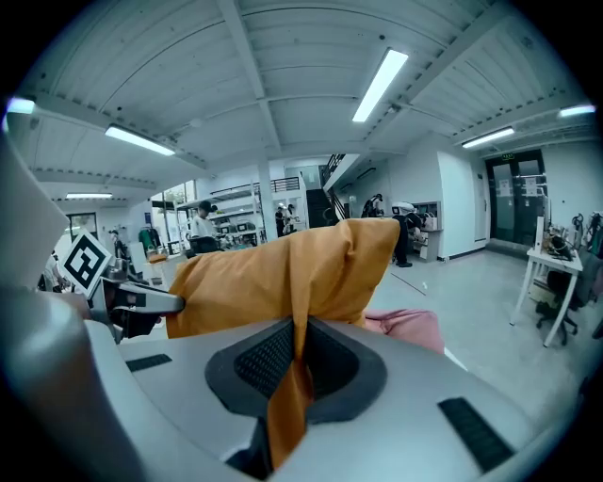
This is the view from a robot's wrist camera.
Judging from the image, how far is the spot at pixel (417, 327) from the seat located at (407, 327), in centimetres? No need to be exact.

2

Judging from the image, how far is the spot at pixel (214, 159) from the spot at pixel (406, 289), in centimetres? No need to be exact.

462

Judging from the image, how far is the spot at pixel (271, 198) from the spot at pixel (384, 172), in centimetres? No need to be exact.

350

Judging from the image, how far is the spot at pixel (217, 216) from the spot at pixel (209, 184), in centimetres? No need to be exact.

525

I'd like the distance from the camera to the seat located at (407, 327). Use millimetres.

244

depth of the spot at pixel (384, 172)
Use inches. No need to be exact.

147

